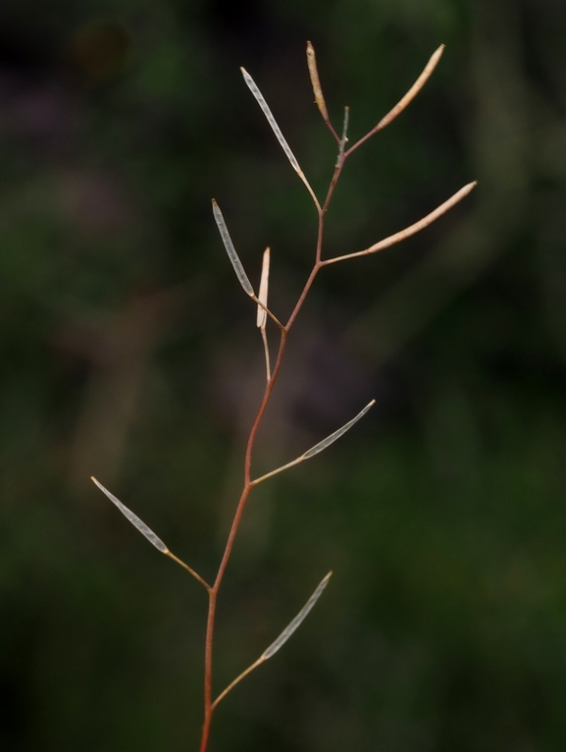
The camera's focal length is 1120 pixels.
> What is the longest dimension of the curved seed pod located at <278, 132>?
0.7 inches.
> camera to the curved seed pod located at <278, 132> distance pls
4.8 inches.
